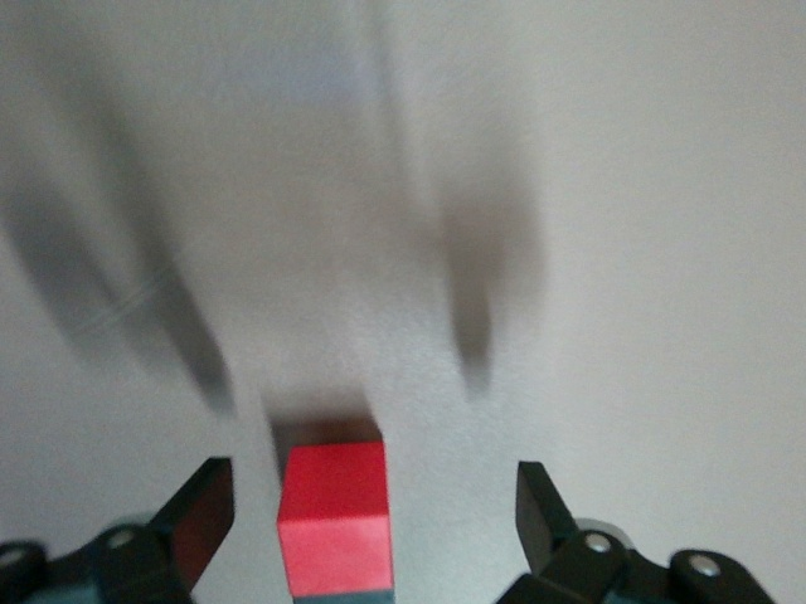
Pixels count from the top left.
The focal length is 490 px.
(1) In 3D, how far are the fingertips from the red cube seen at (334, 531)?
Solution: 2.4 cm
